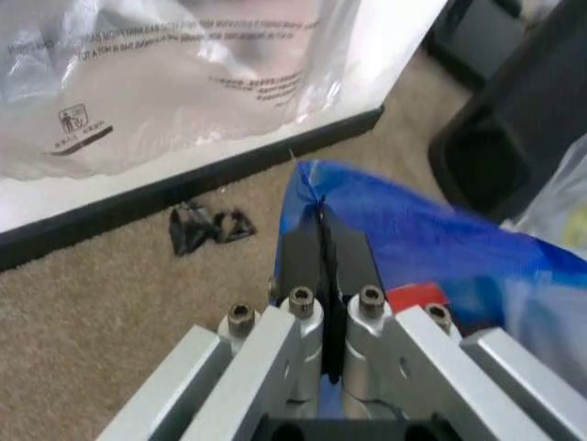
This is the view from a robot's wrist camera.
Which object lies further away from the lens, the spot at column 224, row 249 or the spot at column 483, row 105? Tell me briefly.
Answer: That would be the spot at column 483, row 105.
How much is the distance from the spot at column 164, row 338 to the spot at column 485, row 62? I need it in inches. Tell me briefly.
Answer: Around 42.5 in, point to point.
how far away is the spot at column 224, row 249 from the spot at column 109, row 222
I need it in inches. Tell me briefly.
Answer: That's roughly 6.1 in.
